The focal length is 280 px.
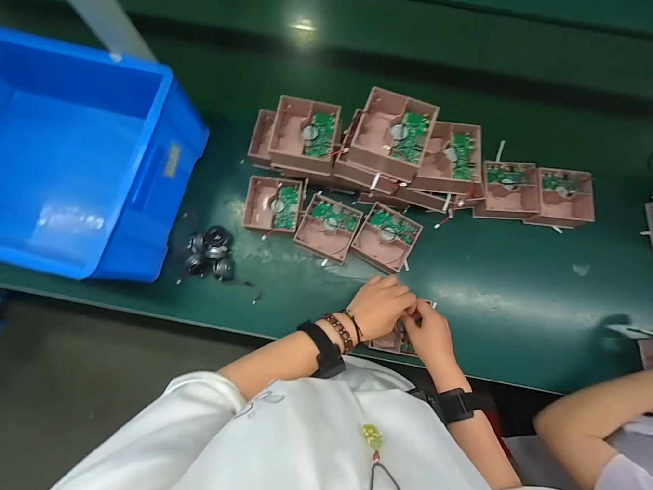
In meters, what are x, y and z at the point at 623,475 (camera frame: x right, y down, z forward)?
(0.399, 0.310, 0.383)

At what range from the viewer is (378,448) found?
0.244 meters

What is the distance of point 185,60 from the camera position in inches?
28.23

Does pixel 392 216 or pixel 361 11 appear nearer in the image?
pixel 392 216

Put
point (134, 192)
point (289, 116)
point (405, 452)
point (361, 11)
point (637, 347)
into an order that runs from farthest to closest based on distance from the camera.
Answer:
1. point (361, 11)
2. point (637, 347)
3. point (289, 116)
4. point (134, 192)
5. point (405, 452)

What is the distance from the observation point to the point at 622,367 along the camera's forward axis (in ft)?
1.752

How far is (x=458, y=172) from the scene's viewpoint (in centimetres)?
46.0

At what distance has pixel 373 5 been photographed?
765mm

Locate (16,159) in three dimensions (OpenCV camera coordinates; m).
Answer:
(-0.649, -0.178, 0.597)

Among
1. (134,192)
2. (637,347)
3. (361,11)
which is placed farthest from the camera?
(361,11)

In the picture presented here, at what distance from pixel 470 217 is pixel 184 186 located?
22.92 inches

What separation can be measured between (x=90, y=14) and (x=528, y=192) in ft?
2.515

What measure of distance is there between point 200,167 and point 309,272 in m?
0.311

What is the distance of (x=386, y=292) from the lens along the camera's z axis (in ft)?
1.402

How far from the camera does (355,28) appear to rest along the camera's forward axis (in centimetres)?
80.3

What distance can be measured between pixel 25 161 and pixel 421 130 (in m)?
0.800

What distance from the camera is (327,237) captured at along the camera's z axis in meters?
0.564

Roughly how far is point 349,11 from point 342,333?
85.8 cm

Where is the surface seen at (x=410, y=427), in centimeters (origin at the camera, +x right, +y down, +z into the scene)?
(8.1, 17.7, 27.6)

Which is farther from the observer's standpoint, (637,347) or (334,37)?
(334,37)

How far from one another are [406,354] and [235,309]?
12.54 inches

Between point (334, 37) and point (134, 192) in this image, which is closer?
point (134, 192)

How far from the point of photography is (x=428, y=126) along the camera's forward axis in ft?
1.356
